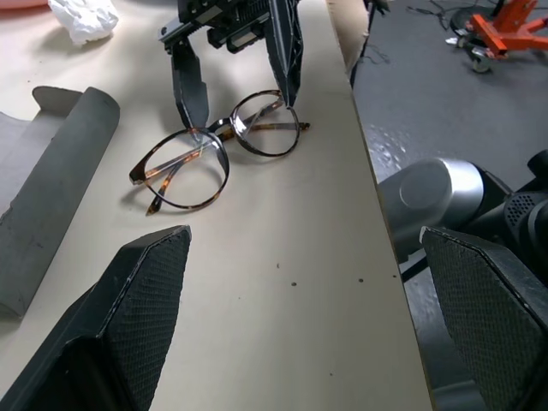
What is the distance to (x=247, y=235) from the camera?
0.649 feet

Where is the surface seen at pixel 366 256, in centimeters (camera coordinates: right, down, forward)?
(5.3, 2.8, 18.8)

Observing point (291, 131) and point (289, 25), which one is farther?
point (291, 131)

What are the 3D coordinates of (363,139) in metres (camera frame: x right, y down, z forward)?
(0.066, -0.049, 0.244)

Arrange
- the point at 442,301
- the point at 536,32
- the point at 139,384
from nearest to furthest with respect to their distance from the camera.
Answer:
the point at 139,384
the point at 442,301
the point at 536,32

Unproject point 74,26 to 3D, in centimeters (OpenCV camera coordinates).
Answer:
(-18.1, -16.5, 30.3)

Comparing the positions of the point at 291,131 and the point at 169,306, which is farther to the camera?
the point at 291,131

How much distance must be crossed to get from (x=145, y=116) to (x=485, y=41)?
163.5 centimetres

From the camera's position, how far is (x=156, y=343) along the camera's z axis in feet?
0.246

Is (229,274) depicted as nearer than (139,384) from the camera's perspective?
No

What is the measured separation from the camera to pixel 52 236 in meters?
0.191

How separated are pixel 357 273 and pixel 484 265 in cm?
11.3

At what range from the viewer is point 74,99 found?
9.38 inches

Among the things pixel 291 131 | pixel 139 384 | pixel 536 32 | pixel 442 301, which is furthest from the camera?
pixel 536 32

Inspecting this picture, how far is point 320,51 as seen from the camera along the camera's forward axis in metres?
0.310

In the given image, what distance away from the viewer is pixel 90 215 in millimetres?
208

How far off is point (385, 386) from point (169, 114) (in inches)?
9.03

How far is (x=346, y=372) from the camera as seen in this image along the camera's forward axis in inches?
6.07

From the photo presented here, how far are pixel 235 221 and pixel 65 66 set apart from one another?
0.238 meters

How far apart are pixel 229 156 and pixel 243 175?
21 millimetres

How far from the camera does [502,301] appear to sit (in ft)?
0.216

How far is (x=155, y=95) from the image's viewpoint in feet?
0.902

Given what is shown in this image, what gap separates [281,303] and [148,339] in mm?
109
